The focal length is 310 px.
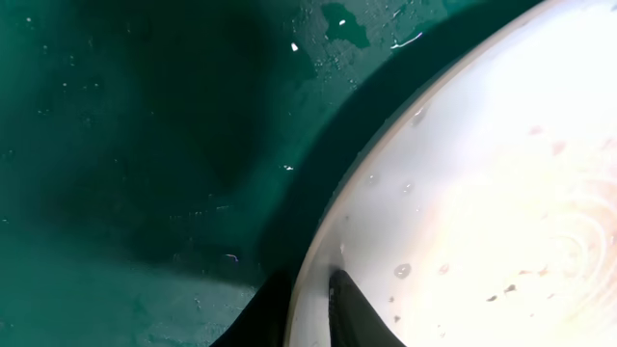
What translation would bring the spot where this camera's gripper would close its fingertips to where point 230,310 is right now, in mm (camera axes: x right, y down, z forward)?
(-24, 9, 2)

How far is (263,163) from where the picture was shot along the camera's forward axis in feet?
0.265

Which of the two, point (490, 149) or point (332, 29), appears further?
point (490, 149)

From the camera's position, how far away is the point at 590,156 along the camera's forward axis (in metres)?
0.099

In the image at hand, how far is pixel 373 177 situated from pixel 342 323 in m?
0.039

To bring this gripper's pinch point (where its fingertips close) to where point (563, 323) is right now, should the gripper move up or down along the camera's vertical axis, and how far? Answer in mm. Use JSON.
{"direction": "down", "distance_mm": 29}

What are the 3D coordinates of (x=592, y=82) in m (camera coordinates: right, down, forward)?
(0.082, -0.027, 0.090)

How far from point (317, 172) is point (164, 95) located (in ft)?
0.135

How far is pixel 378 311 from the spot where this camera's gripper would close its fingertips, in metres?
0.029

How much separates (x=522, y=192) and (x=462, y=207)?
22 mm

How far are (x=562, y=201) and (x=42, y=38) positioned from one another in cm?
15.1

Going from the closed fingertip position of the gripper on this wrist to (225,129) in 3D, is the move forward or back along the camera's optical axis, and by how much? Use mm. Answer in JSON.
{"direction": "back", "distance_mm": 20}

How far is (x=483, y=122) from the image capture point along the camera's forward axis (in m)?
0.089

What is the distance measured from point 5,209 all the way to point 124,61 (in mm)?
47

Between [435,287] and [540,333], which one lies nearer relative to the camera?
[435,287]

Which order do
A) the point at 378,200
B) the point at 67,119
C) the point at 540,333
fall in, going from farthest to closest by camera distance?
the point at 540,333, the point at 378,200, the point at 67,119

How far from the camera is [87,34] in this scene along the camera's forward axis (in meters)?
0.064

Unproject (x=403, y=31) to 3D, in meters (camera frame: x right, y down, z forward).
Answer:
(0.022, -0.034, 0.074)

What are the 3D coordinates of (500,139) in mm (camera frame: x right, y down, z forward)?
(56, -10, 92)

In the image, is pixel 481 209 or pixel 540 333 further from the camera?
pixel 540 333

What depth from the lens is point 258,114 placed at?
0.248 feet

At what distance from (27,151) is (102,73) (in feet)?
0.084

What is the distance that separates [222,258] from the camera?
0.090 metres

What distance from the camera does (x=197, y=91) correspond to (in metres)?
0.071

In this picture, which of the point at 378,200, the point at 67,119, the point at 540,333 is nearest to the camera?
the point at 67,119

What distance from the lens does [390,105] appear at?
3.17 inches

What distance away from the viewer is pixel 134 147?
0.242 feet
